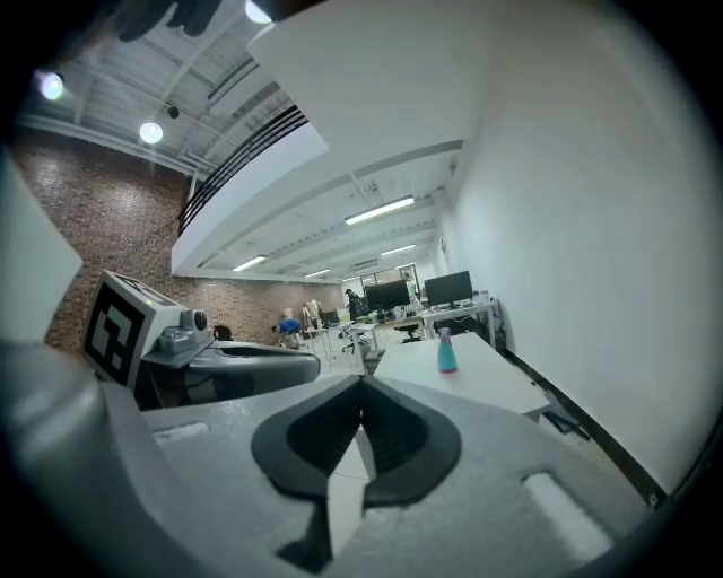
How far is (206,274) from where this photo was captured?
3297mm

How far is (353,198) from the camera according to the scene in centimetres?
268.2

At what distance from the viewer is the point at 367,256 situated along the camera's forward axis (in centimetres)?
462.9

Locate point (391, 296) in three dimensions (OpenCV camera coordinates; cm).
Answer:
(38.2, 10.2, 229.2)

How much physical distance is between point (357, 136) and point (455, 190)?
1.908m

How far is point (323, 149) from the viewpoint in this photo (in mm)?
1253

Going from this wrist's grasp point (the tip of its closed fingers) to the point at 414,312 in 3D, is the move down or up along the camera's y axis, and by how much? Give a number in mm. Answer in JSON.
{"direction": "down", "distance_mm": 235}

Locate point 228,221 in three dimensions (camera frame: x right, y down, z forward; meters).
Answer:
(-1.735, -0.867, 1.778)

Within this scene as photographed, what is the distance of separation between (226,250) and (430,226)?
4.714 metres

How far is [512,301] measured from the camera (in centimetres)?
145.3

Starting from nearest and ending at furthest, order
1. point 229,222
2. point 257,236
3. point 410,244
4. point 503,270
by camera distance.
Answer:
1. point 503,270
2. point 229,222
3. point 257,236
4. point 410,244

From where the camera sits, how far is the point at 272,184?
1.463 meters

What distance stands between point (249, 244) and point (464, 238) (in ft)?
14.144

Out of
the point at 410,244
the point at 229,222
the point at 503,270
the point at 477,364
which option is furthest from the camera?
the point at 410,244

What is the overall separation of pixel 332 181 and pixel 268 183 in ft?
2.957

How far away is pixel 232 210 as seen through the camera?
64.42 inches

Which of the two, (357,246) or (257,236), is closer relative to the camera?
(257,236)

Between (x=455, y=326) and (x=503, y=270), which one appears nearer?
(x=503, y=270)

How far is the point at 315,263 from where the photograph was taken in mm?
4775

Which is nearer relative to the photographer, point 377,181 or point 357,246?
point 377,181

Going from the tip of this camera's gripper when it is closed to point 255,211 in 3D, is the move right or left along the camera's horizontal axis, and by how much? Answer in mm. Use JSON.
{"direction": "left", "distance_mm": 1317}

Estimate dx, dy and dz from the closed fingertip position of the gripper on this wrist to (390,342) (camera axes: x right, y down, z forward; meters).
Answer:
(0.597, 1.127, 3.504)

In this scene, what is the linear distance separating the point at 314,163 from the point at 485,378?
1941 mm

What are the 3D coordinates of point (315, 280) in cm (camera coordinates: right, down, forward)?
(-148.5, -26.1, 519.0)

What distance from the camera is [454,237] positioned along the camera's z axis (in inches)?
112.05

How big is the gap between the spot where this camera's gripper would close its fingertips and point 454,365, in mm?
670

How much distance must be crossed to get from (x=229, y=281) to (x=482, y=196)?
5559 millimetres
